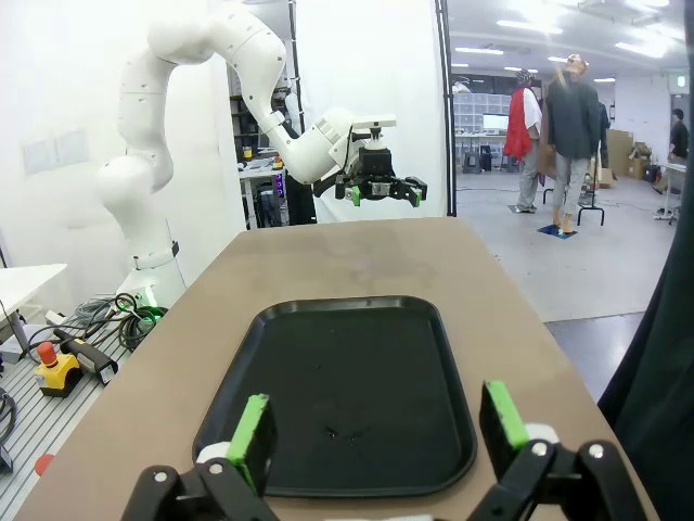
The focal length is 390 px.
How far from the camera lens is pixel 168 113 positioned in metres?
1.644

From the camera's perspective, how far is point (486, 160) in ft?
19.847

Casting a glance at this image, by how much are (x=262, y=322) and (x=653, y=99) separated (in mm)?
7422

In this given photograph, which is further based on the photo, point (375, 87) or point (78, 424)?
point (375, 87)

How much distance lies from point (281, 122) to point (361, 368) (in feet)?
1.725

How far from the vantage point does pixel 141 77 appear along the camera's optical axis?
0.643 meters

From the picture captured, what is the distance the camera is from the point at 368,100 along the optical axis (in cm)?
221.5

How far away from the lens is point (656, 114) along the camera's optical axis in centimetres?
470.7

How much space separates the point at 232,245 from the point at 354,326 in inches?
18.84

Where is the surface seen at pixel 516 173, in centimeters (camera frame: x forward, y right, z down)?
(613.6, 293.0, -170.7)

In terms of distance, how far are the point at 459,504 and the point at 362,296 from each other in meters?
0.363

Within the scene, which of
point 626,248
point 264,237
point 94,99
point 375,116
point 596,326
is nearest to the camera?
point 375,116

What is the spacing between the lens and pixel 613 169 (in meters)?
6.023

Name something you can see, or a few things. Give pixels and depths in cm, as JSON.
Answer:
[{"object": "tray", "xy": [347, 381], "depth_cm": 42.8}]

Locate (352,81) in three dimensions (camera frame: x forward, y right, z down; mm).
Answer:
(2174, 34, -1157)

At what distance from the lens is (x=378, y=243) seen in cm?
84.0

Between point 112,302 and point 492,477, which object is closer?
point 492,477

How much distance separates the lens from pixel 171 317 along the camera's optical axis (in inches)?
23.50
